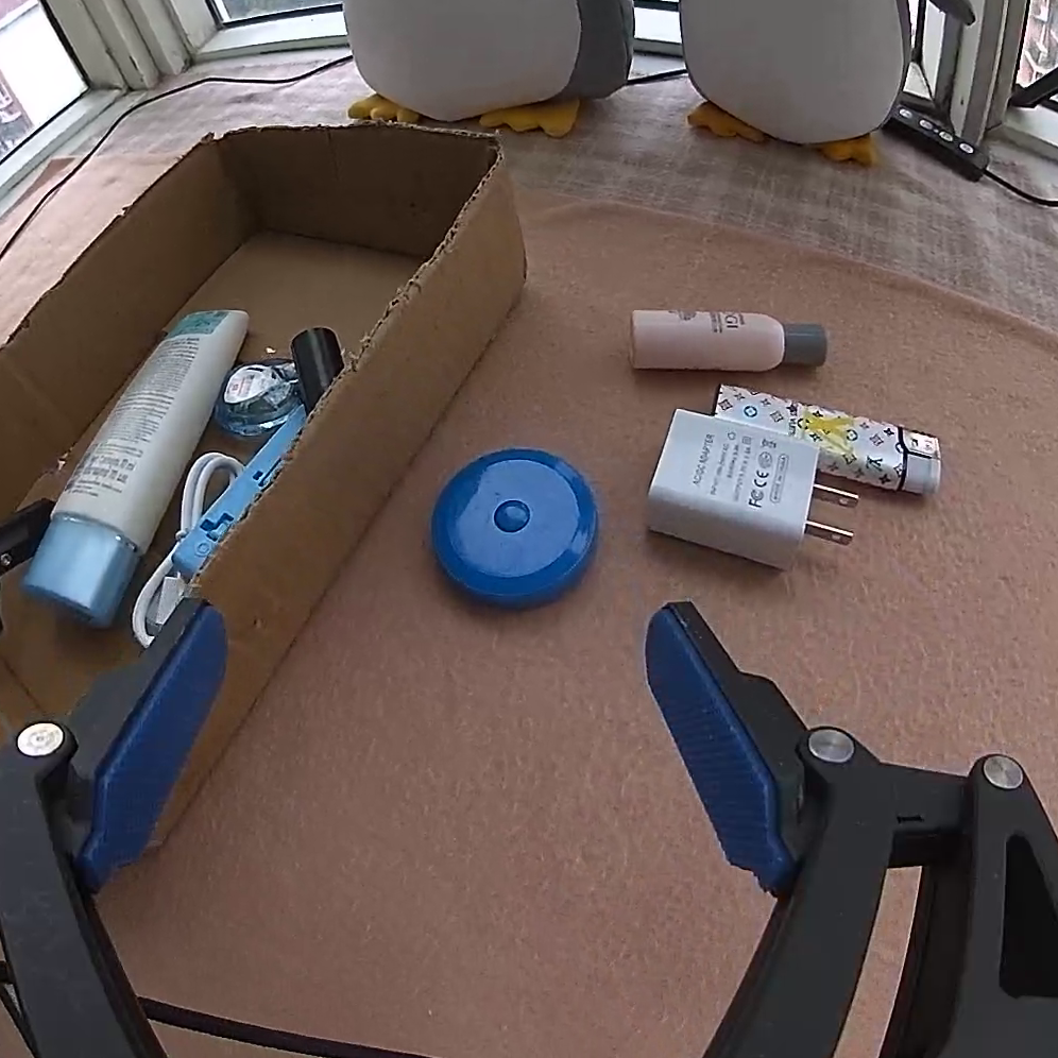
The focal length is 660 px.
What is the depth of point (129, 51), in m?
0.54
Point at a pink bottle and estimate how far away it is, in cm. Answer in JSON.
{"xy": [669, 340], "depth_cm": 20.9}
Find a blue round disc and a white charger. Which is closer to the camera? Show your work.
Blue round disc: at (515, 517), depth ~ 19.1 cm
White charger: at (734, 489), depth ~ 16.8 cm
Depths: 16.8 < 19.1
Answer: white charger
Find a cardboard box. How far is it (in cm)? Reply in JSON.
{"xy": [386, 234], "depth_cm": 28.1}
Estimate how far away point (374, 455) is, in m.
0.19
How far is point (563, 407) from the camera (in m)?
0.23
